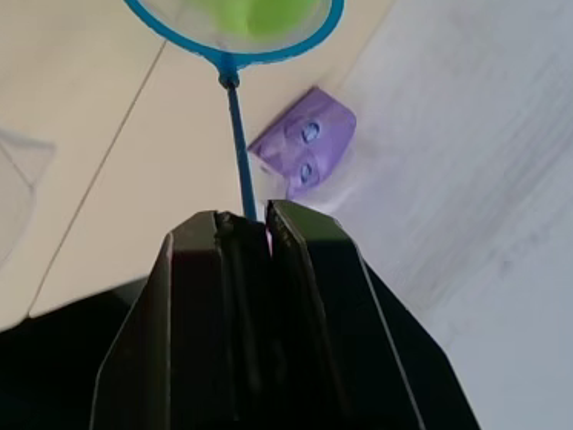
[request] At what distance from the camera does the surface at x=495, y=54 appear?
[reply] roughly 0.732 metres
[request] Tell me the distance from the viewpoint to the surface at x=387, y=162.
[reply] roughly 0.802 metres
[request] camera to the surface at x=515, y=149 distance pls
[reply] roughly 0.743 metres
